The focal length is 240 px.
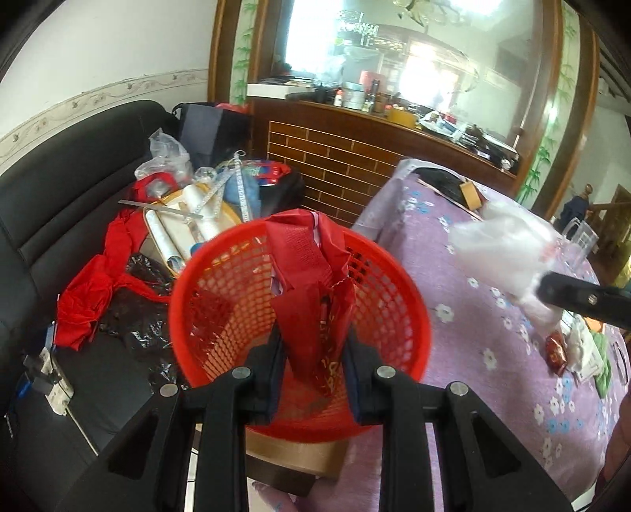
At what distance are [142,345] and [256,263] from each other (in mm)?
420

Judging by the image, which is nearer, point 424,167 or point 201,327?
point 201,327

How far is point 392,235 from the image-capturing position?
395 mm

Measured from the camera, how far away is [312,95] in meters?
0.804

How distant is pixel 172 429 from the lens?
0.049 metres

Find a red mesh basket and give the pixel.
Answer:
(237, 299)

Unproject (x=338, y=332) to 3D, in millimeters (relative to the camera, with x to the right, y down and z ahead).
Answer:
(11, 30, 102)

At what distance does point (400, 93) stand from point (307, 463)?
111.6 cm

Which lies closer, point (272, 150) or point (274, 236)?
point (274, 236)

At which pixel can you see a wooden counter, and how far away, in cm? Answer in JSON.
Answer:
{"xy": [335, 166], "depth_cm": 92.7}

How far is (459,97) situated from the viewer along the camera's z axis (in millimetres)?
706

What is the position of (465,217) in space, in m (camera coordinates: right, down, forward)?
(0.320, -0.097, 0.435)

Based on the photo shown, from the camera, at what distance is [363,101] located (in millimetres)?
807

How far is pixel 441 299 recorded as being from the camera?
9.73 inches

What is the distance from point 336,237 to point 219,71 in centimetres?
128.4

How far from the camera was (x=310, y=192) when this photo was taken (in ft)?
3.470

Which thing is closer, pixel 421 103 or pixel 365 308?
pixel 365 308

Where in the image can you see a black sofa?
(79, 177)

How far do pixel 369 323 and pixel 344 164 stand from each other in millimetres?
809

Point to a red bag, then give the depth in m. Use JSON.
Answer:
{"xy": [308, 272], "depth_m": 0.110}

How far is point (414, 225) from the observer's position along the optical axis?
1.171 feet
